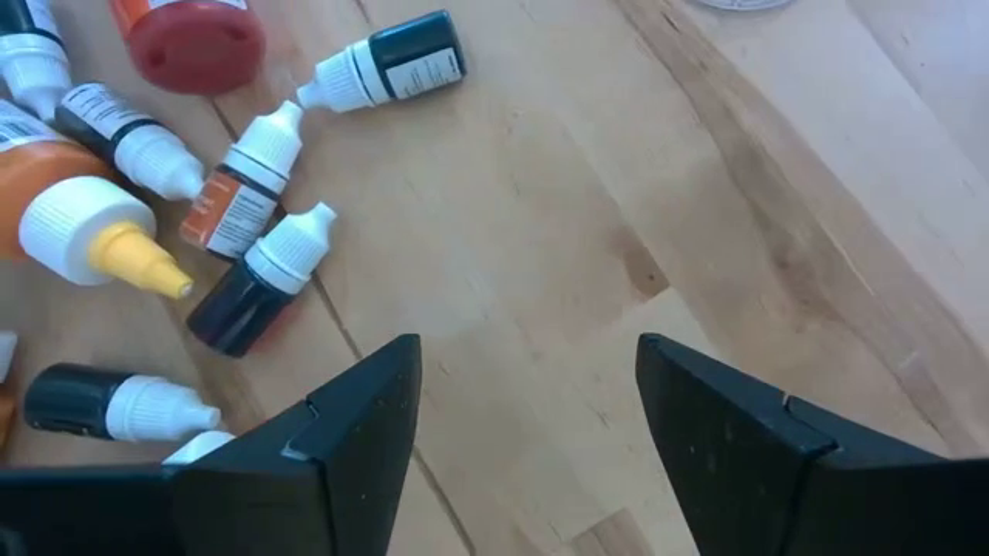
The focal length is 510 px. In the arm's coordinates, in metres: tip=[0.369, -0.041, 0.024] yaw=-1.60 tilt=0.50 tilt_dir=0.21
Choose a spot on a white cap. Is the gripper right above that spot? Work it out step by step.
White cap: pixel (286, 254)
Where the gripper would land: (546, 357)
Offset right in the image ≈ -0.069 m
Offset up in the image ≈ 0.028 m
Image right, in the arm's axes = (cos(yaw), sin(yaw)) = (cos(-1.60), sin(-1.60)) = (-0.029, -1.000)
Image up, in the arm's axes = (-sin(yaw), cos(yaw)) = (1.000, -0.029)
Move = offset right × image right + offset up × image up = -0.069 × (-0.029, -1.000) + 0.028 × (1.000, -0.029) = (0.030, 0.068) m
New position = tip + move = (0.369, -0.041) + (0.030, 0.068) = (0.399, 0.027) m
Distance to move = √(0.030² + 0.068²) = 0.074 m
Lined up (within 0.02 m)? 0.074 ≥ 0.02, so no
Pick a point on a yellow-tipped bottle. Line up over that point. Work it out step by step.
Yellow-tipped bottle: pixel (87, 224)
Where the gripper would land: (546, 357)
Offset right in the image ≈ -0.117 m
Offset up in the image ≈ 0.034 m
Image right, in the arm's axes = (cos(yaw), sin(yaw)) = (cos(-1.60), sin(-1.60)) = (-0.029, -1.000)
Image up, in the arm's axes = (-sin(yaw), cos(yaw)) = (1.000, -0.029)
Move = offset right × image right + offset up × image up = -0.117 × (-0.029, -1.000) + 0.034 × (1.000, -0.029) = (0.037, 0.116) m
New position = tip + move = (0.369, -0.041) + (0.037, 0.116) = (0.406, 0.075) m
Distance to move = √(0.037² + 0.116²) = 0.122 m
Lined up to begin with (within 0.02 m)? 0.122 ≥ 0.02, so no
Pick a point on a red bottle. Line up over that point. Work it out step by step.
Red bottle: pixel (193, 39)
Where the gripper would land: (546, 357)
Offset right in the image ≈ -0.093 m
Offset up in the image ≈ 0.084 m
Image right, in the arm's axes = (cos(yaw), sin(yaw)) = (cos(-1.60), sin(-1.60)) = (-0.029, -1.000)
Image up, in the arm's axes = (-sin(yaw), cos(yaw)) = (1.000, -0.029)
Move = offset right × image right + offset up × image up = -0.093 × (-0.029, -1.000) + 0.084 × (1.000, -0.029) = (0.087, 0.091) m
New position = tip + move = (0.369, -0.041) + (0.087, 0.091) = (0.456, 0.050) m
Distance to move = √(0.087² + 0.091²) = 0.126 m
Lined up to begin with (within 0.02 m)? 0.126 ≥ 0.02, so no
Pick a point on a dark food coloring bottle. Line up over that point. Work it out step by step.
Dark food coloring bottle: pixel (404, 62)
Where the gripper would land: (546, 357)
Offset right in the image ≈ -0.037 m
Offset up in the image ≈ 0.080 m
Image right, in the arm's axes = (cos(yaw), sin(yaw)) = (cos(-1.60), sin(-1.60)) = (-0.029, -1.000)
Image up, in the arm's axes = (-sin(yaw), cos(yaw)) = (1.000, -0.029)
Move = offset right × image right + offset up × image up = -0.037 × (-0.029, -1.000) + 0.080 × (1.000, -0.029) = (0.081, 0.035) m
New position = tip + move = (0.369, -0.041) + (0.081, 0.035) = (0.450, -0.006) m
Distance to move = √(0.081² + 0.035²) = 0.088 m
Lined up to begin with (within 0.02 m)? 0.088 ≥ 0.02, so no
